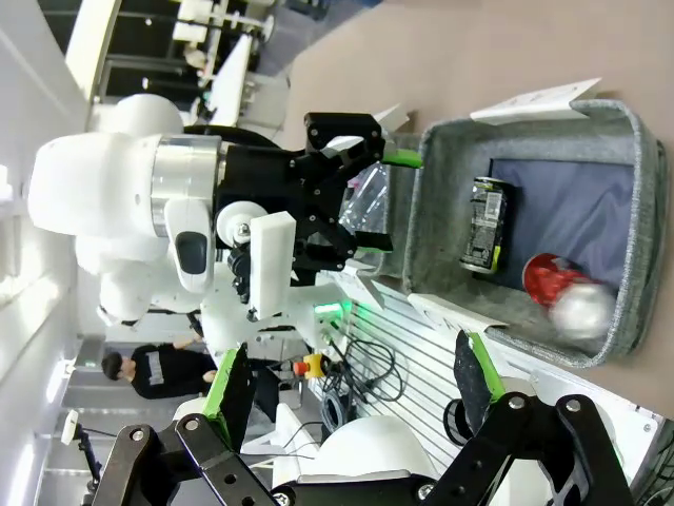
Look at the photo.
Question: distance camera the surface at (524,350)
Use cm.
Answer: 32cm

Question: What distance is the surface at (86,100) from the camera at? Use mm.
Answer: 4284mm

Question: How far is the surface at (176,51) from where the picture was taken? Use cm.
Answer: 481cm

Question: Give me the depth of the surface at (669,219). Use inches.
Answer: 11in

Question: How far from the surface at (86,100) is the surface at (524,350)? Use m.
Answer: 5.90m

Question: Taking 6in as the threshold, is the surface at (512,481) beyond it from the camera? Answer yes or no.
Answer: Yes

